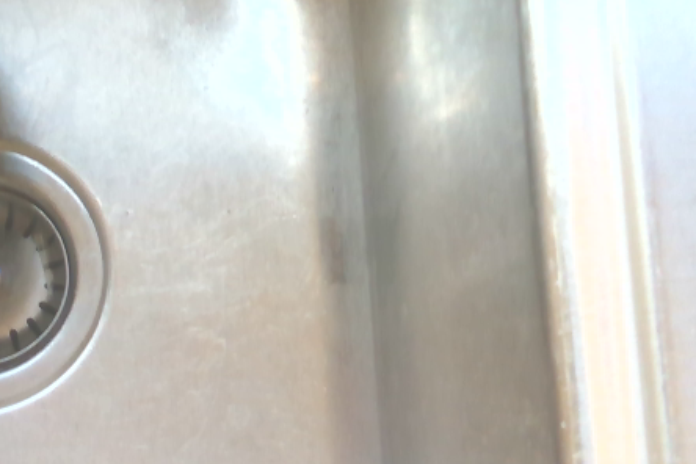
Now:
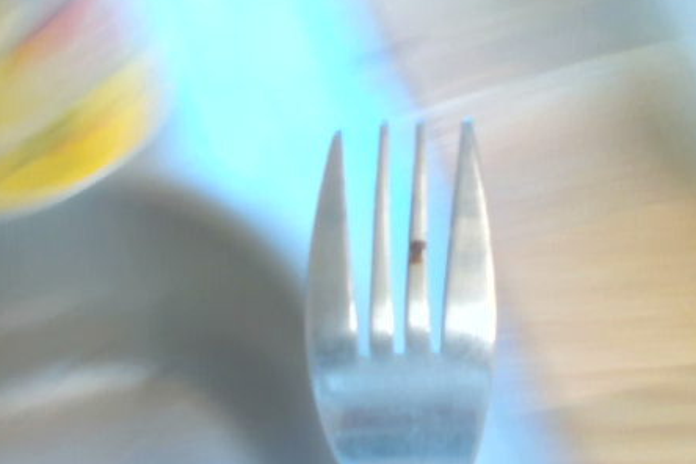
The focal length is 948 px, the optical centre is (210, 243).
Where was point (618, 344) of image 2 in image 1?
out of view
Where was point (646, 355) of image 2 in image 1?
out of view
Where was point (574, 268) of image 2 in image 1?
out of view
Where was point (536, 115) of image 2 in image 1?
out of view
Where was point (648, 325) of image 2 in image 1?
out of view
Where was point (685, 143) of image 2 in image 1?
out of view
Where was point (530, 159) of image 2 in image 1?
out of view
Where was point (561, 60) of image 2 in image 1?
out of view
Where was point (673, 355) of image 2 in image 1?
out of view
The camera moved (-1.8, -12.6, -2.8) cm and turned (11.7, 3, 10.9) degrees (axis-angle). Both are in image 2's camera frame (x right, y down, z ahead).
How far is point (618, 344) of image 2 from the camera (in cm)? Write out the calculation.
Same point in image 1: out of view, so can't triangulate
Depth ~ 26.7 cm
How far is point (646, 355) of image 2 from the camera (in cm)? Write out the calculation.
Same point in image 1: out of view, so can't triangulate
Depth ~ 26.6 cm
